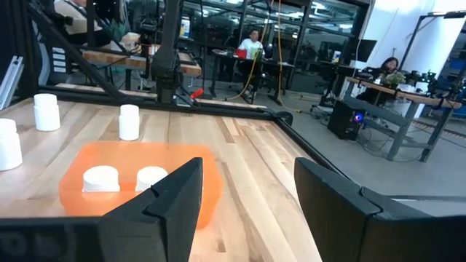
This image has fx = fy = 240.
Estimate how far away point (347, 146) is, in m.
3.24
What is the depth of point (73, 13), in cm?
159.0
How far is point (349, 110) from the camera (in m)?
3.26
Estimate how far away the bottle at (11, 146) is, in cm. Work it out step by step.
Real size ≈ 7.5 cm
Edges: (11, 119), (11, 168)
Size in pixels = 168 − 119 = 49 px
Depth = focal length × real size / size in pixels = 240 × 7.5 / 49 = 36.7 cm
